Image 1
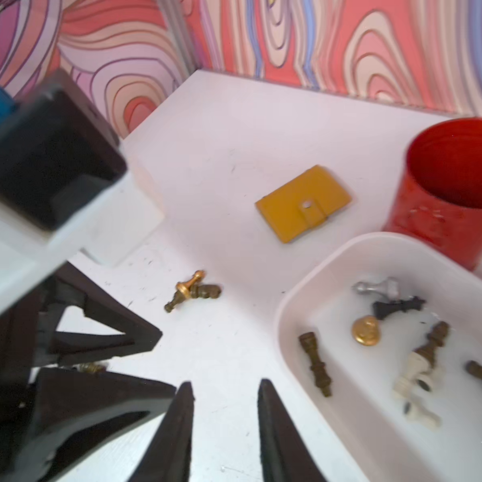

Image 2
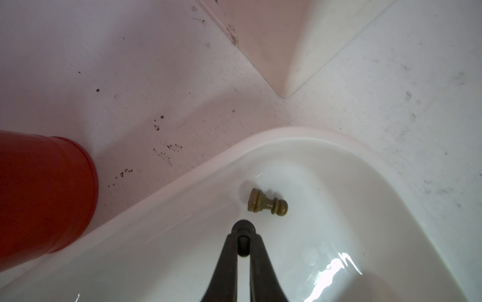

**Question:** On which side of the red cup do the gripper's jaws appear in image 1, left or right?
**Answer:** left

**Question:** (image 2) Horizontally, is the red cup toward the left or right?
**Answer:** left

